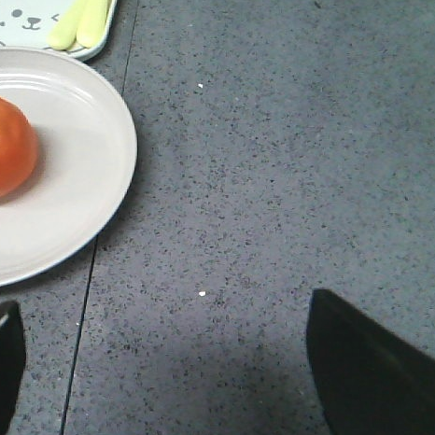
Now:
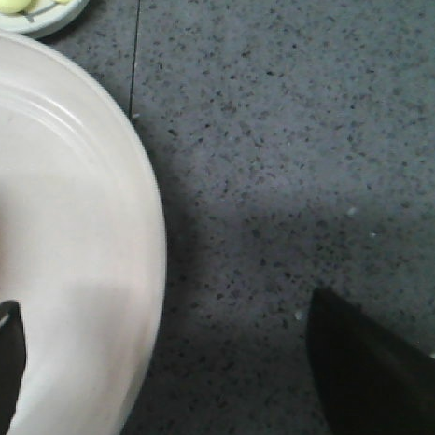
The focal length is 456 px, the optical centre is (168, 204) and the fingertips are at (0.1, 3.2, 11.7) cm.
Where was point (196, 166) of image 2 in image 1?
[153, 132]
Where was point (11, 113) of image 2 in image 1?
[59, 97]
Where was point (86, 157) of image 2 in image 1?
[97, 120]
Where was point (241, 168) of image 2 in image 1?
[176, 134]
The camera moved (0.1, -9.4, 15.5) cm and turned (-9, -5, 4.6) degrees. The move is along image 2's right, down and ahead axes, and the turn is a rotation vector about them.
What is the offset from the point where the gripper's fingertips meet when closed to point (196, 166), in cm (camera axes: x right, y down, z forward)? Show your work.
In image 1: (153, 132)
Lens distortion: small
Without the rotation = (153, 132) rotated by (9, 5, -4.6) degrees = (184, 56)
Shift in y = 56 - 166 = -110 px
Pixels from centre = 56 - 204 = -148 px
Depth = (focal length * move down - pixels from centre * move ahead) / shift = (456 * (-9.4) - (-148) * 15.5) / (-110) = (-4286.4 - (-2294)) / (-110) = -1992.4 / (-110) = 18.1 cm
Right of the camera = (x - centre x) * depth / focal length = (196 - 168) * 18.1 / 456 = 1.1 cm
Down from the camera = (y - centre y) * depth / focal length = (166 - 204) * 18.1 / 456 = -1.5 cm
From the fingertips = (right, down, depth) - fingertips = (1.1, -1.5, 18.1) - (0.1, 3.2, 11.7) = (1.0, -4.7, 6.4) cm
Would the fingertips close on that exact spot? no
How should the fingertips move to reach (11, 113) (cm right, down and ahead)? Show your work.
In image 1: (59, 97)
Lens distortion: small
Without the rotation = (59, 97) rotated by (9, 5, -4.6) degrees = (85, 29)
Shift in y = 29 - 113 = -84 px
Pixels from centre = 29 - 204 = -175 px
Depth = (focal length * move down - pixels from centre * move ahead) / shift = (456 * (-9.4) - (-175) * 15.5) / (-84) = (-4286.4 - (-2712.5)) / (-84) = -1573.9 / (-84) = 18.7 cm
Right of the camera = (x - centre x) * depth / focal length = (11 - 168) * 18.7 / 456 = -6.4 cm
Down from the camera = (y - centre y) * depth / focal length = (113 - 204) * 18.7 / 456 = -3.7 cm
From the fingertips = (right, down, depth) - fingertips = (-6.4, -3.7, 18.7) - (0.1, 3.2, 11.7) = (-6.5, -6.9, 7.0) cm
Would the fingertips close on that exact spot? no
